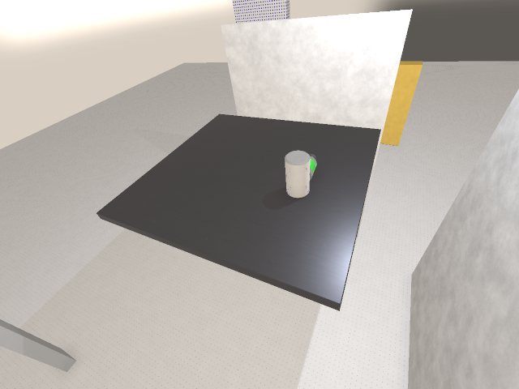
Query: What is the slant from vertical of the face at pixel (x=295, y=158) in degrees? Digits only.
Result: 89
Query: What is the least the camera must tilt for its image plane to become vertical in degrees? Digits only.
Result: 42
